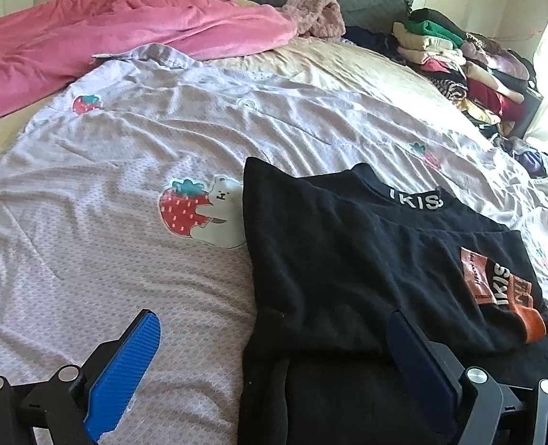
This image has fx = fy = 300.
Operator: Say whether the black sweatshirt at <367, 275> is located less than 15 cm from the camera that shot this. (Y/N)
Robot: N
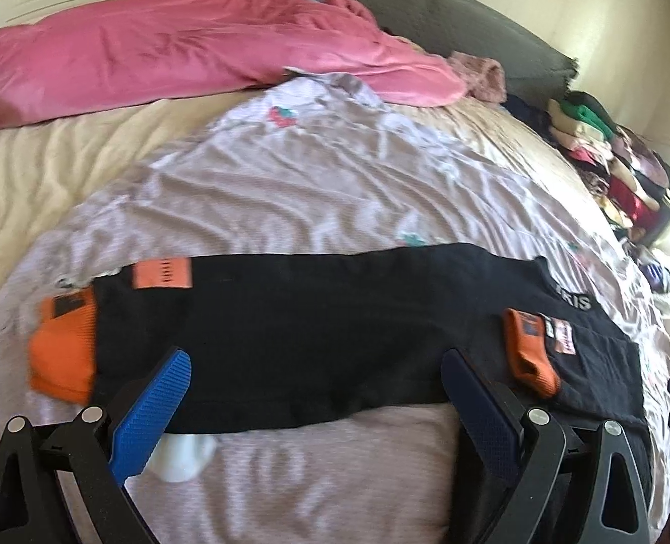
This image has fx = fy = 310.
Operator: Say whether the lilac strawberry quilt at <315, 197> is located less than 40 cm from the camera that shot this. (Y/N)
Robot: Y
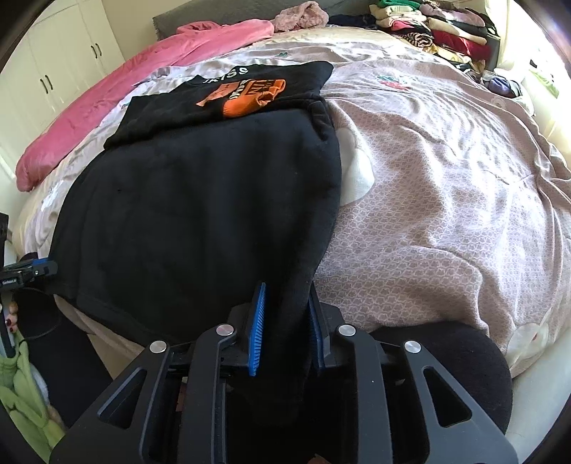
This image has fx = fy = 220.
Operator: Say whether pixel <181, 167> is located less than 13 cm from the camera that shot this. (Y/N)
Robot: N
